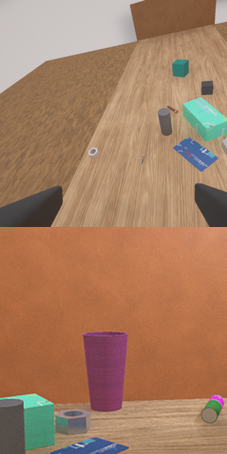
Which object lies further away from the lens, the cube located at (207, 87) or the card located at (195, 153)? the cube
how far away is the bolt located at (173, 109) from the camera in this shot 484 mm
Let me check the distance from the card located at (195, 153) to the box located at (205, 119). 85 mm
